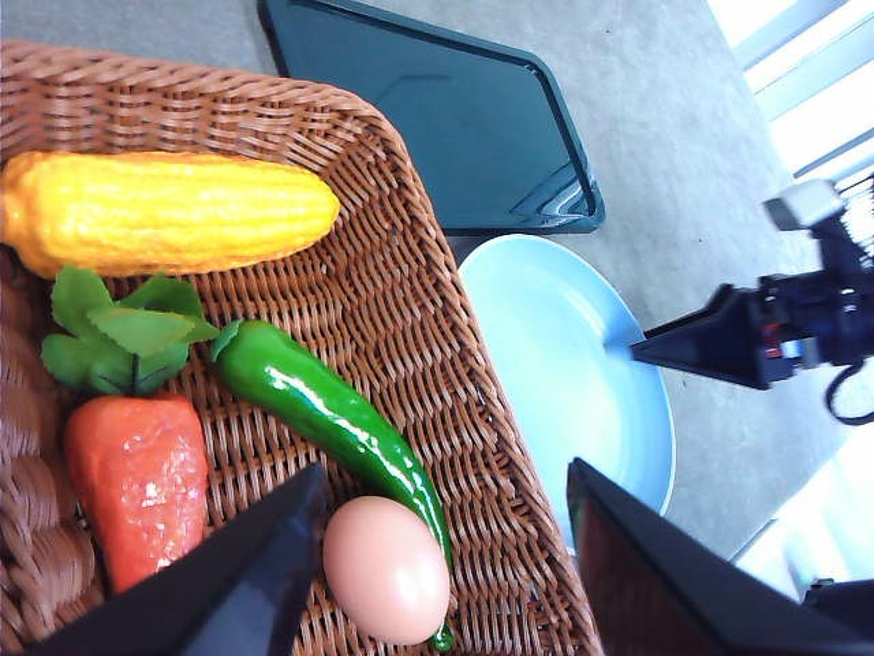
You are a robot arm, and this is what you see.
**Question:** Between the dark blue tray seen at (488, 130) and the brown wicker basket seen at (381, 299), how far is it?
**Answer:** 216 millimeters

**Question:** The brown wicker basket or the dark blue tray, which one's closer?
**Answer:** The brown wicker basket

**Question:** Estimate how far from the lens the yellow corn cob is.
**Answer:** 214 millimeters

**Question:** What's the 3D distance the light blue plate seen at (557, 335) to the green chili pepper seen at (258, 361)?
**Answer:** 243 millimeters

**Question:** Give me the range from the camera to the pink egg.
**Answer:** 236 millimeters

